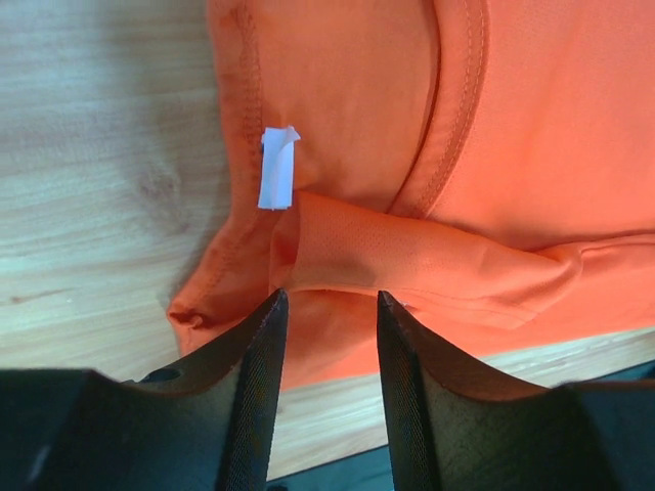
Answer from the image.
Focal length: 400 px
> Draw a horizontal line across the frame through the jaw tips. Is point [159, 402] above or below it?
below
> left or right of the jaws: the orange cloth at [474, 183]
right
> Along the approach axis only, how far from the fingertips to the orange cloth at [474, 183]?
~4.8 cm
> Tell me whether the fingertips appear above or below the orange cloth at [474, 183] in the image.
below
